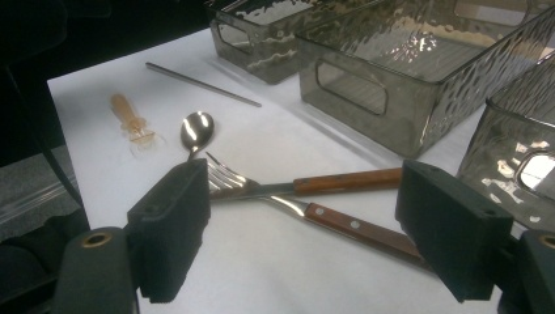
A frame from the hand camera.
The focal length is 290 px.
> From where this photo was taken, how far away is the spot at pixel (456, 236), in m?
The depth of the spot at pixel (456, 236) is 0.074 meters.
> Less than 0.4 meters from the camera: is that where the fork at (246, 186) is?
Yep
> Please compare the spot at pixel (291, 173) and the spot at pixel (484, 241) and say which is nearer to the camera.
Of the spot at pixel (291, 173) and the spot at pixel (484, 241), the shallower in depth is the spot at pixel (484, 241).
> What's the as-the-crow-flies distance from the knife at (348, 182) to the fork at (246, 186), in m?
The knife at (348, 182) and the fork at (246, 186) are 0.084 meters apart.
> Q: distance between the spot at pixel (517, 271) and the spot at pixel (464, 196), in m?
A straight line from the spot at pixel (517, 271) to the spot at pixel (464, 196) would be 0.020 meters long.
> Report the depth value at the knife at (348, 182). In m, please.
The range from the camera to the knife at (348, 182) is 0.225 meters.
